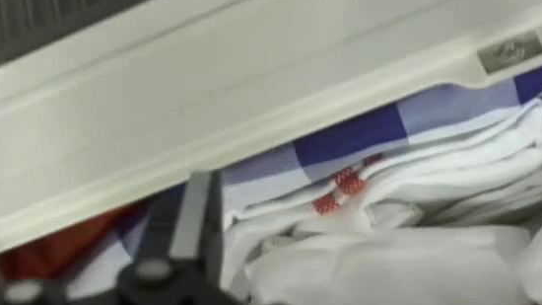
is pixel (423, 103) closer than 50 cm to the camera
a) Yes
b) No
a) Yes

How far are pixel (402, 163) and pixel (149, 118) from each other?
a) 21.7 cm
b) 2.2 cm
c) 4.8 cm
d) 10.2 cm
d) 10.2 cm

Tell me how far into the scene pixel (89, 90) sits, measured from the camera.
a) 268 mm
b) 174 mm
a) 268 mm

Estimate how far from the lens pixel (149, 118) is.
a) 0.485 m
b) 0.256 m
b) 0.256 m

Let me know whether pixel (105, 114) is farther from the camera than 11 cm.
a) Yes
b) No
a) Yes

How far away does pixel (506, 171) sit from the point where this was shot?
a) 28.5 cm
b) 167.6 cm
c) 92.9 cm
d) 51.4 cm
a) 28.5 cm

